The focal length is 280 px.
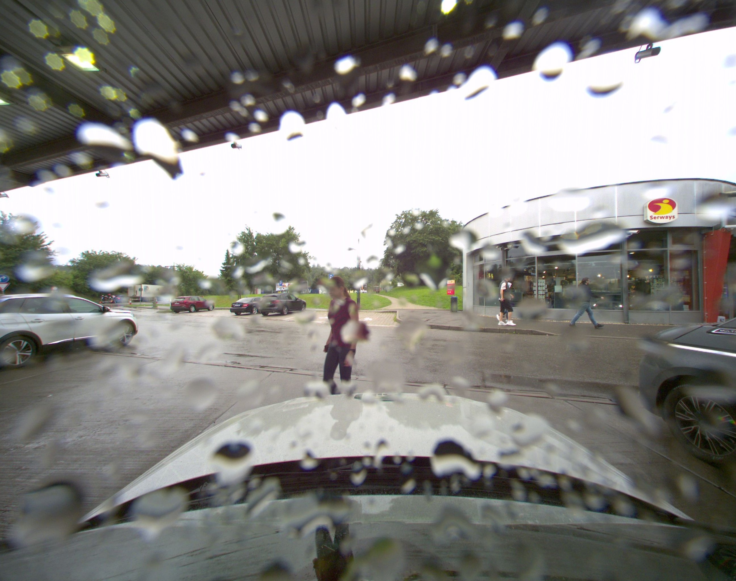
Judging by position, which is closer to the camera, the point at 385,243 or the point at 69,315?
the point at 69,315

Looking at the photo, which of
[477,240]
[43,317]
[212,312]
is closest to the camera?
[43,317]

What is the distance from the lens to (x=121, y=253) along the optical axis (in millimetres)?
59755

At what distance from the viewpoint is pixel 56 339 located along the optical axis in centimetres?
650

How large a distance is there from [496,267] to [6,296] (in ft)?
77.7

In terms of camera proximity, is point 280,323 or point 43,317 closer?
point 43,317

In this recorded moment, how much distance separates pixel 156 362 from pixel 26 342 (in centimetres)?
262

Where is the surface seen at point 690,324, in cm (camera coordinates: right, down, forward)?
(297, 33, 257)

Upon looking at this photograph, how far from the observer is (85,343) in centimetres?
712

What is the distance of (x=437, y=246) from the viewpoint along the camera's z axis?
42.6 metres

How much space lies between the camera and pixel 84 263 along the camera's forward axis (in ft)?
177

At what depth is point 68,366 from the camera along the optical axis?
5858 mm

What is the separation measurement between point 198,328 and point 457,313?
13.2m

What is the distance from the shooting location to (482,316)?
569 inches

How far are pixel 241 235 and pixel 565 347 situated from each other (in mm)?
59903

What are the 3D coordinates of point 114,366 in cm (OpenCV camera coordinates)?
(-549, 161, 583)

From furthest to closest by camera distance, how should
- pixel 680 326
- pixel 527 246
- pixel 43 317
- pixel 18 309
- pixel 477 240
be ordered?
pixel 477 240 → pixel 527 246 → pixel 43 317 → pixel 18 309 → pixel 680 326

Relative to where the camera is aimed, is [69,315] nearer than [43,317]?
No

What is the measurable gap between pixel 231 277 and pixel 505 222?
46887 millimetres

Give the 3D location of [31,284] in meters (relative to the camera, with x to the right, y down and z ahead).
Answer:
(-51.64, -0.61, 41.66)

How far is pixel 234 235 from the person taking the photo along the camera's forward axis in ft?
185

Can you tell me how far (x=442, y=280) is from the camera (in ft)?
136

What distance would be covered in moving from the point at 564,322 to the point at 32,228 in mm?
65046
